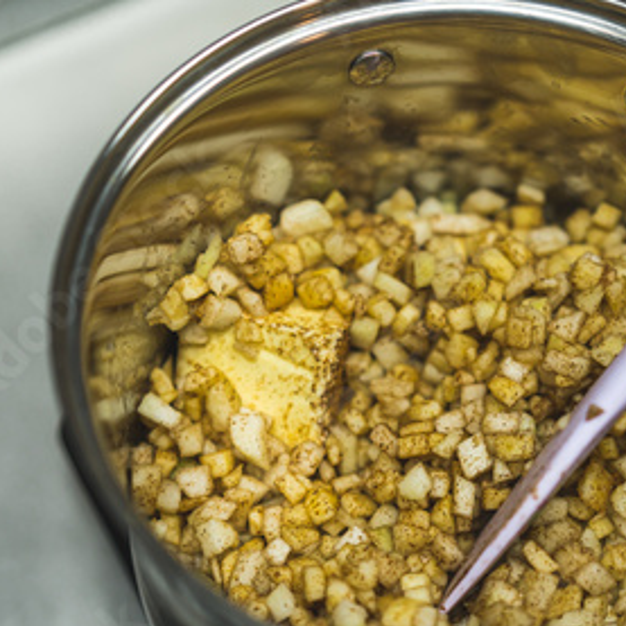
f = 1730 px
Let's figure out how wide the butter pat at (279, 369) is. Answer in a sentence.
To fit around the butter pat at (279, 369), the fingers should spread 5.2 cm.

From the camera, how far is the butter pat at (279, 369)? Answer in a sentence.
The butter pat at (279, 369) has a depth from the camera of 54.9 cm.

